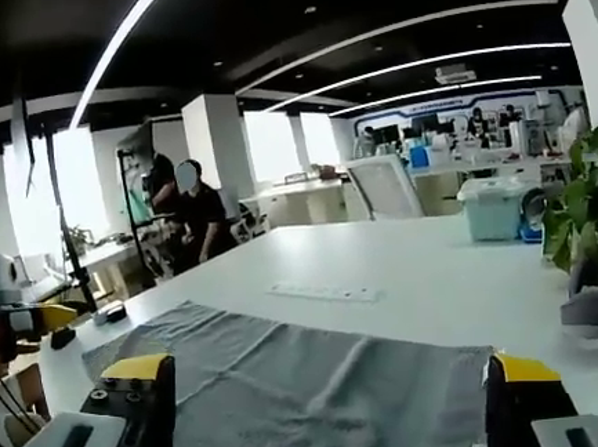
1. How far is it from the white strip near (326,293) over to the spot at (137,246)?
Roughly 181.1 cm in a straight line.
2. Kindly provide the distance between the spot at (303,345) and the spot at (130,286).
I get 285.4 cm.
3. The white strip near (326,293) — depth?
Roughly 60.3 cm.
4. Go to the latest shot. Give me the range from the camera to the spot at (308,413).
I'd estimate 28.4 cm.
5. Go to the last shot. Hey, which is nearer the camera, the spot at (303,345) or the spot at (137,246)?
The spot at (303,345) is closer.
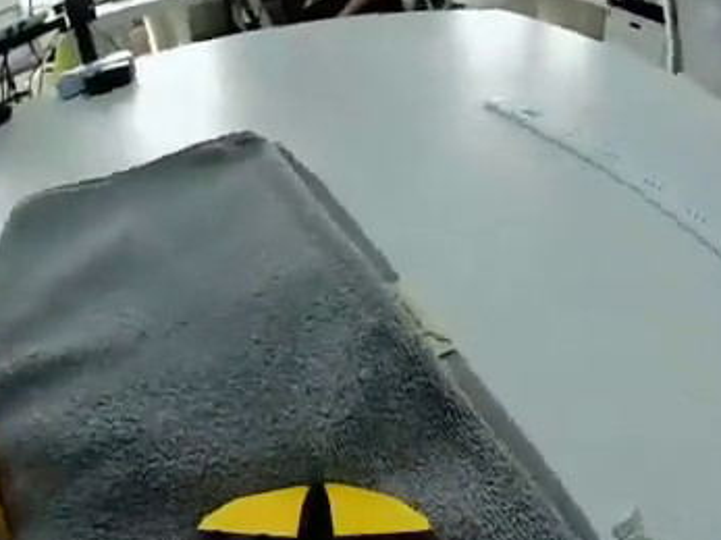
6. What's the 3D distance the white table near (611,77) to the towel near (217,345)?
About 62.1 cm.
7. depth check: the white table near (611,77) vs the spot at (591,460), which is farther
The white table near (611,77), it's more distant.
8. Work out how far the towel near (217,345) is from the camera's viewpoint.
It's about 15.1 cm away.
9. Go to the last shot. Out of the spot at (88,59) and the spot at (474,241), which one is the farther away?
The spot at (88,59) is further away.
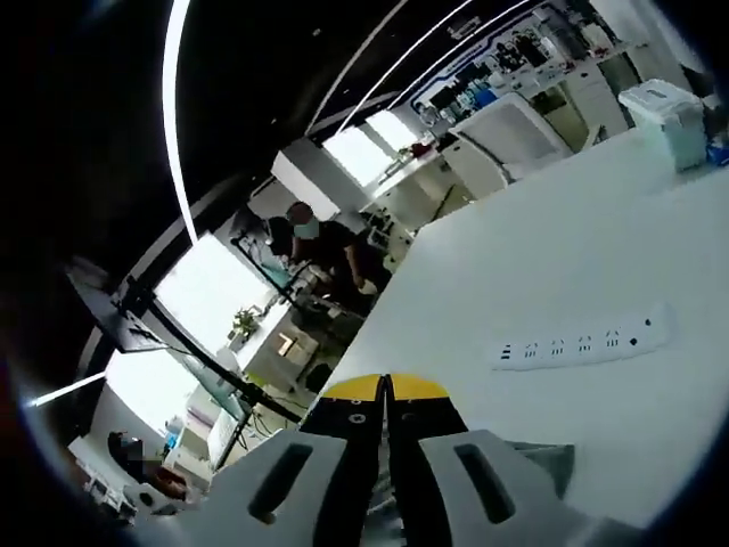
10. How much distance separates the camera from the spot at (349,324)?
245.0 cm.
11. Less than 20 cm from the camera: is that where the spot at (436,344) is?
No
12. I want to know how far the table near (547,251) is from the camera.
About 38.7 cm from the camera.
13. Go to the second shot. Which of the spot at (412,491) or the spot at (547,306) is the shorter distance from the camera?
Closer: the spot at (412,491)
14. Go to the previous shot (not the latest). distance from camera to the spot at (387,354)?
Depth: 15.4 cm.
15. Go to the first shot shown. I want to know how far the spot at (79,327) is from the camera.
The camera is 65.2 cm from the spot at (79,327).
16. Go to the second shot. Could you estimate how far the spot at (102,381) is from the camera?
13.4 cm.
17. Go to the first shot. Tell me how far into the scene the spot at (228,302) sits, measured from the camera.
Around 66.0 cm.
